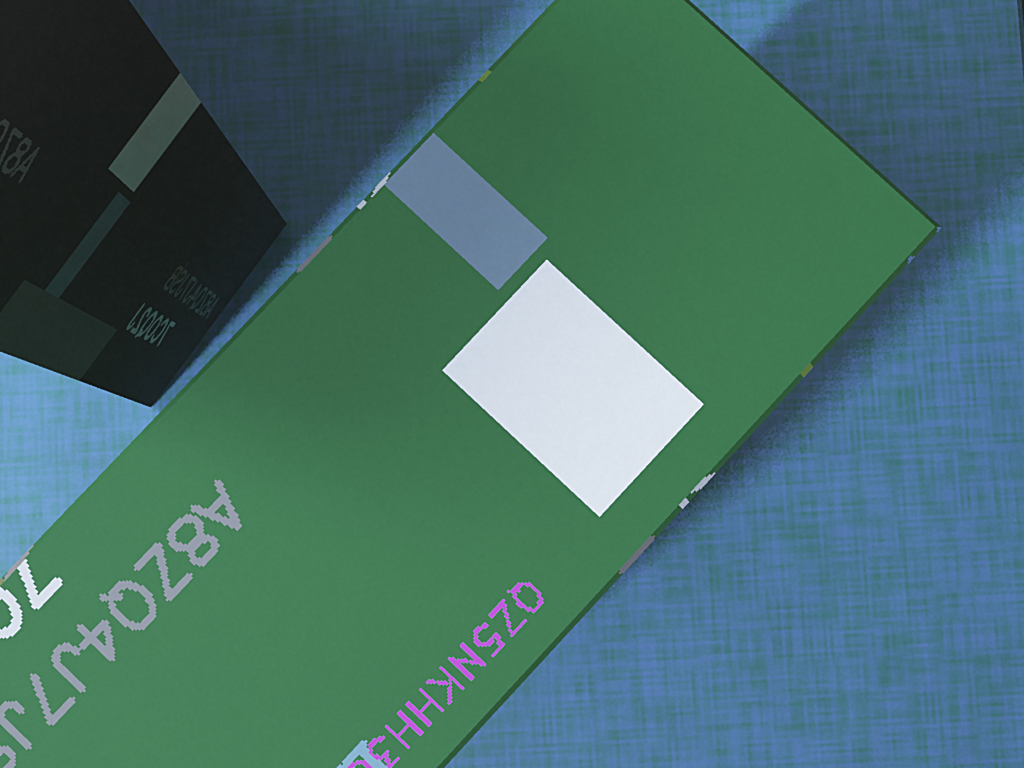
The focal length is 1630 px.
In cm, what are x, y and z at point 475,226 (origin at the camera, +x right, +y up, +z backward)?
(-0.5, 2.2, -22.7)

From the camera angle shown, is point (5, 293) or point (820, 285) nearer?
point (820, 285)

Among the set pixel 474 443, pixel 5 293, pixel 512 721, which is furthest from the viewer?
pixel 512 721

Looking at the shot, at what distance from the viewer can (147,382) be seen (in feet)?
1.380

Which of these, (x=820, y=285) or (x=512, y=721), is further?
(x=512, y=721)

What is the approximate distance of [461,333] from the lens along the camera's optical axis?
0.740 feet

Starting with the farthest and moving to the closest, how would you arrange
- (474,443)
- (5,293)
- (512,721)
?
(512,721)
(5,293)
(474,443)

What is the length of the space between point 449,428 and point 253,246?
21.7 cm

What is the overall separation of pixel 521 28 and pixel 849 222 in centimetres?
24.1

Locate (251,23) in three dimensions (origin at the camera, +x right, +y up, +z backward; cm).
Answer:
(-7.2, 10.0, -45.1)

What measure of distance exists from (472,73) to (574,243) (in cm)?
23.4

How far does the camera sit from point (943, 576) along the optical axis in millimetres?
437

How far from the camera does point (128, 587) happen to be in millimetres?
222

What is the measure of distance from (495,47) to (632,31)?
0.226 meters

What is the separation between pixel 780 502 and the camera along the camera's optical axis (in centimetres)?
43.9

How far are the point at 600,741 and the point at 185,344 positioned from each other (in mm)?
152

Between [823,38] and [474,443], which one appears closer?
[474,443]

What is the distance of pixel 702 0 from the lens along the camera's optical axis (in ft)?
1.484

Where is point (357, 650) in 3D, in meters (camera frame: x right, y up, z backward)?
(-0.021, -0.036, -0.221)

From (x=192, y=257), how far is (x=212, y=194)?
0.023 metres

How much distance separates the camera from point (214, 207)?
375 millimetres

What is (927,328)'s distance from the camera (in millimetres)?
443

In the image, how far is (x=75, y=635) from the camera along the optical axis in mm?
222
